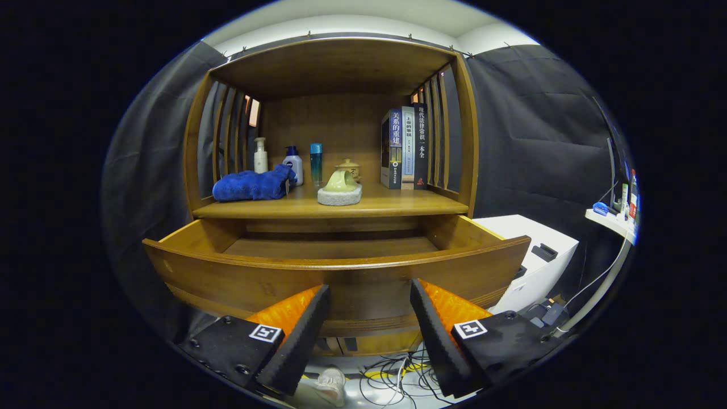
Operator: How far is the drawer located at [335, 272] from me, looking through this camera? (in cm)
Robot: 13.7 centimetres or so.
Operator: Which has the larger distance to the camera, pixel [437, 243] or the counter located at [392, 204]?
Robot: Pixel [437, 243] is farther.
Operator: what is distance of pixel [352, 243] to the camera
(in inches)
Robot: Roughly 16.5 inches from the viewpoint.
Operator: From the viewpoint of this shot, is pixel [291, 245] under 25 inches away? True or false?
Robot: True.
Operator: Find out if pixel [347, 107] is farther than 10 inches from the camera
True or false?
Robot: True.
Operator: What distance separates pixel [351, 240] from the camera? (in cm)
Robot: Close to 43.6 centimetres.
